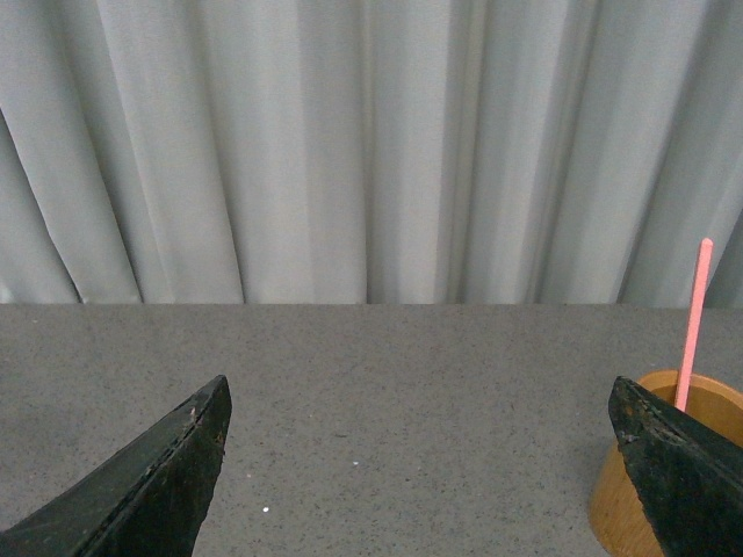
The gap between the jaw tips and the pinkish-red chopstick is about 31.8 cm.
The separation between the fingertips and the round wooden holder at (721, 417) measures 33.1 cm.
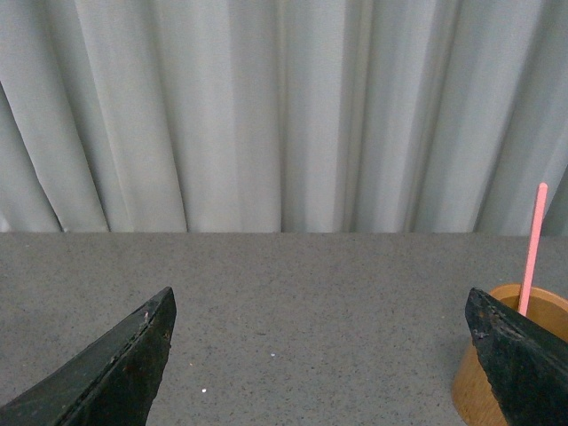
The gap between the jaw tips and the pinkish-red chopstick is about 31.6 cm.
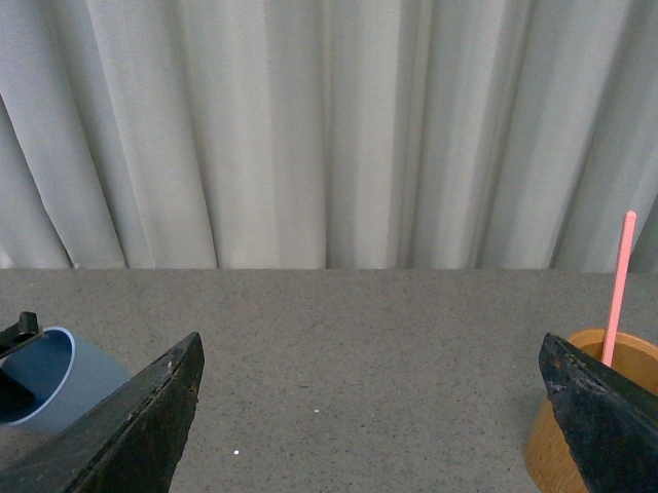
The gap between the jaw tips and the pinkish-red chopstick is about 31.6 cm.
